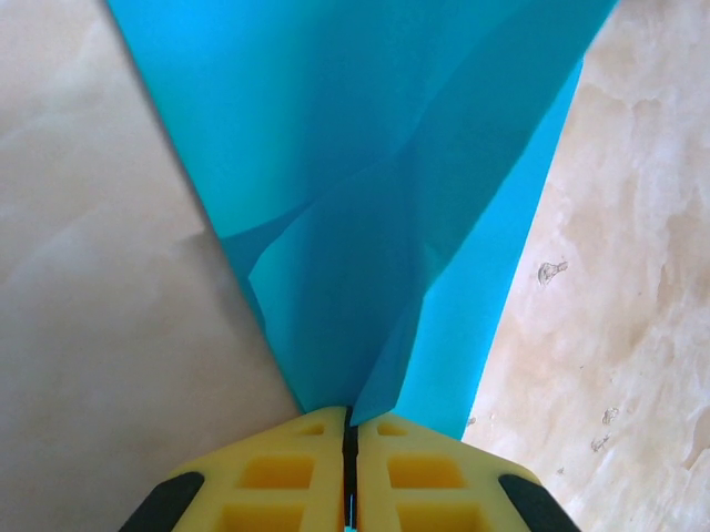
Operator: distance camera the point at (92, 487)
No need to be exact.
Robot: around 70 mm
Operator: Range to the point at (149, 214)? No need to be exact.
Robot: around 70 mm
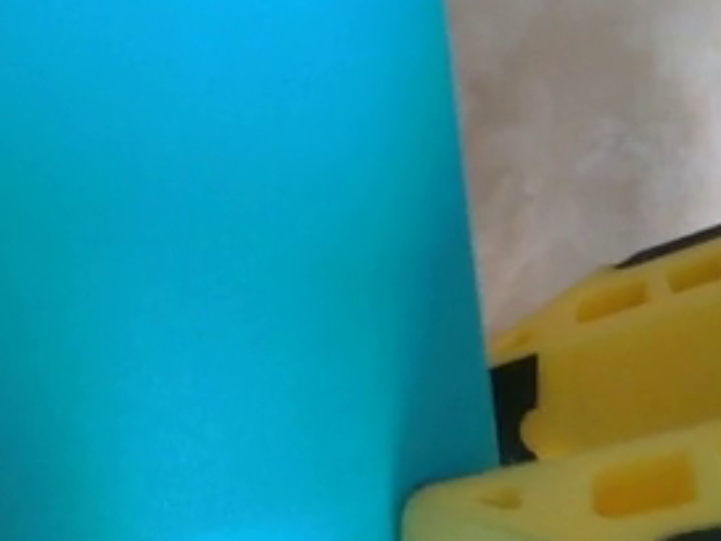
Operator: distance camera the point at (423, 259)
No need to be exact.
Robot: around 129 mm
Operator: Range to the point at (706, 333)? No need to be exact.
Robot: around 147 mm
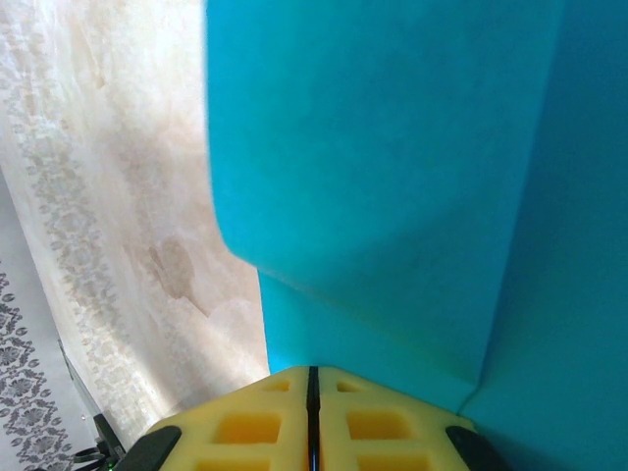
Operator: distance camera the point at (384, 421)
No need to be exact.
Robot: around 71 mm
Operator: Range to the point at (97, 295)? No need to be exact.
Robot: around 274 mm
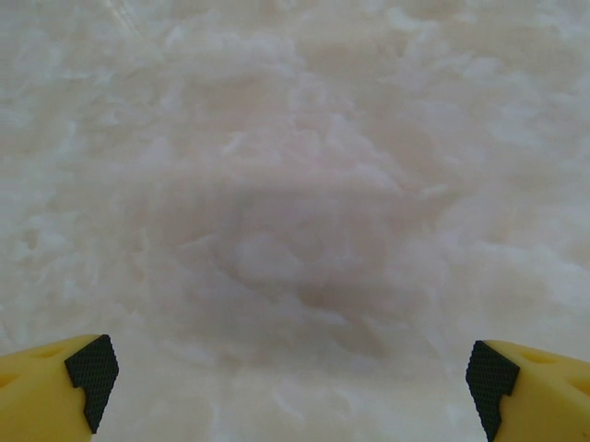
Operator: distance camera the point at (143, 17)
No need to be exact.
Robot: around 273 mm
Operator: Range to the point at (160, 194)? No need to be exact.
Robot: around 218 mm
